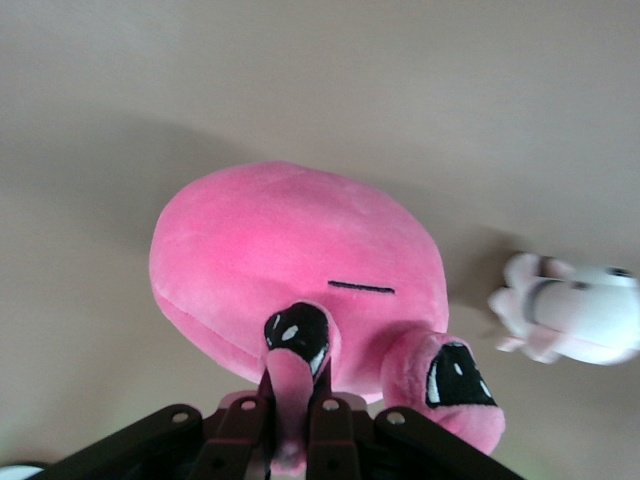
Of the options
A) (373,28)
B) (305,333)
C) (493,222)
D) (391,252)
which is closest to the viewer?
(305,333)

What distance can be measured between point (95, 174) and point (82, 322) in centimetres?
20.1

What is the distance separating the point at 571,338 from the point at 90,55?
0.58m

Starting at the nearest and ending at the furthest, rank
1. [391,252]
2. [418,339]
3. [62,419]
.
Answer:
[418,339] → [391,252] → [62,419]

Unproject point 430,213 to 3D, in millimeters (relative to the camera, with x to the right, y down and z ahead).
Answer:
(140, -40, 504)

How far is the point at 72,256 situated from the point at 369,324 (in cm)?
43.9

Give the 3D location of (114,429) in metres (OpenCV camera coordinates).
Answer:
(-0.311, 0.276, 0.572)

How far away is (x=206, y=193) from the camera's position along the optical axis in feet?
0.64

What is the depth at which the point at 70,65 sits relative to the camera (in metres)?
0.39

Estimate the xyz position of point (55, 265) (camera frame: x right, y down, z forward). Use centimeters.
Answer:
(-32.7, 2.6, 46.9)

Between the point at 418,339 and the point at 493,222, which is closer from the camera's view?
the point at 418,339

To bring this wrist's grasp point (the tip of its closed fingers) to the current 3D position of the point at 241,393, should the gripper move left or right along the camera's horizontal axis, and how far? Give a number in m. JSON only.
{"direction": "left", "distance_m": 0.018}

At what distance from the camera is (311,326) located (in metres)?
0.14

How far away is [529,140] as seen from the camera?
0.48m

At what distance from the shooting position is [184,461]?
10.7cm

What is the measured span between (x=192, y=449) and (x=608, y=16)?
1.922 feet

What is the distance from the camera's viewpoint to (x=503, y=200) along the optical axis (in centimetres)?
51.0

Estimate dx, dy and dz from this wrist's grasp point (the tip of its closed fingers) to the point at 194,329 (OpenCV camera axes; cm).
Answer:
(-5.0, -2.2, 1.7)

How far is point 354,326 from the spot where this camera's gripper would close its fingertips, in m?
0.04

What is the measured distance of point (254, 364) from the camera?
16.6 cm

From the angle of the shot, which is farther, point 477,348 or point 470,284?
point 477,348

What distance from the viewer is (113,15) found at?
1.255ft

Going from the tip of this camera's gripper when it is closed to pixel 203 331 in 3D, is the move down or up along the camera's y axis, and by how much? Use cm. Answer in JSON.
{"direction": "up", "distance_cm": 2.2}

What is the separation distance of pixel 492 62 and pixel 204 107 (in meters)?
0.33

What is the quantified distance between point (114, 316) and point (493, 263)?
519mm

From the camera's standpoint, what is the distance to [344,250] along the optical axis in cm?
17.9

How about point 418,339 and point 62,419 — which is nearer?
point 418,339
